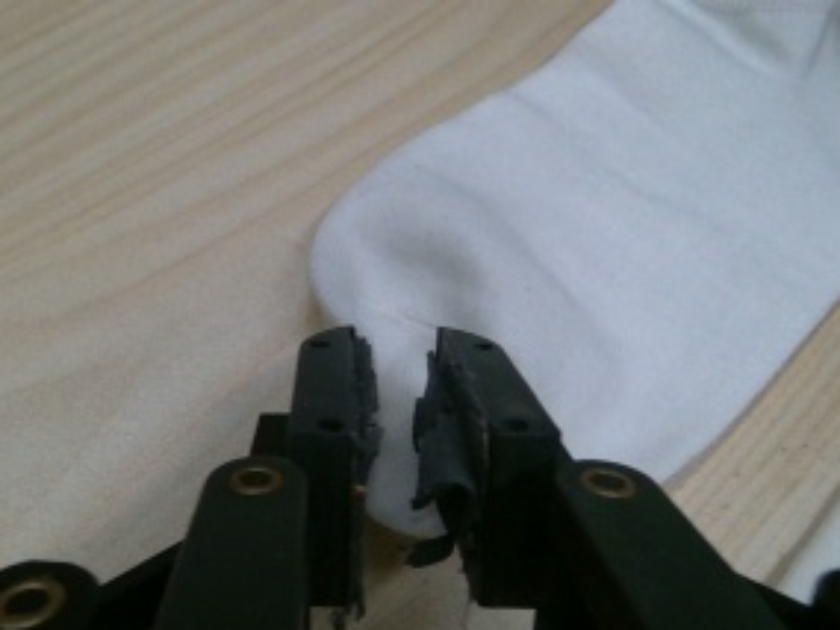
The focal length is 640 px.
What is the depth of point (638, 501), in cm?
6.5
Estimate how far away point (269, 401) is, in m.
0.114
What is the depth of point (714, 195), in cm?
14.1
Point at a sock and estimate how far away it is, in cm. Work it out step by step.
Pixel: (638, 216)
Edges: (523, 79), (745, 406)
Span in pixels = √((745 - 523)² + (406 - 79)²) = 395 px
Real span ≈ 8.7 cm
Depth = focal length × real span / span in pixels = 640 × 8.7 / 395 = 14.1 cm
